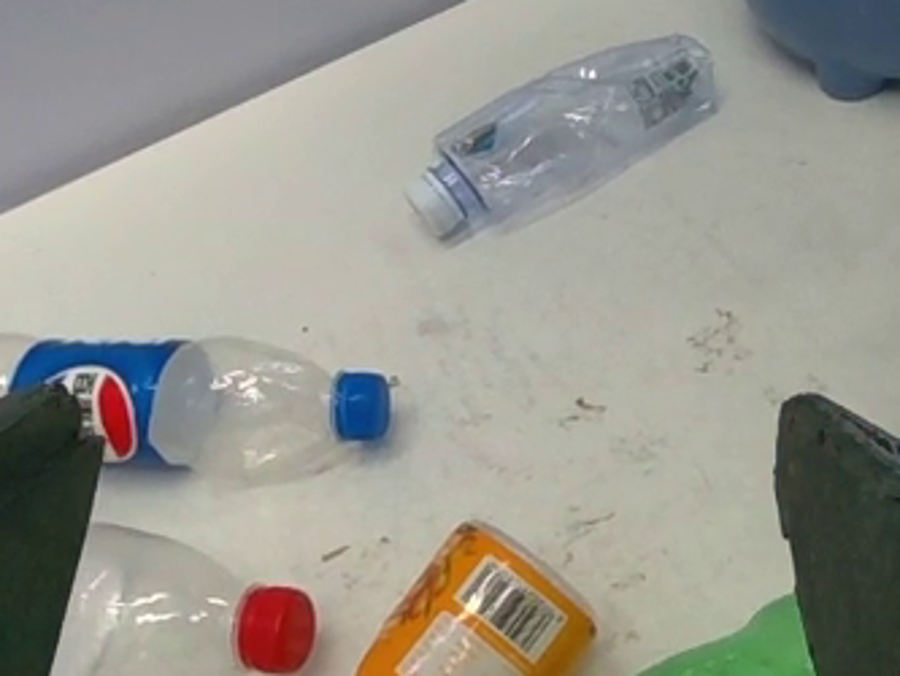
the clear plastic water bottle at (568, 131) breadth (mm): 64
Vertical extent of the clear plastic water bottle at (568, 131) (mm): 38
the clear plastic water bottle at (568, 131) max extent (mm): 179
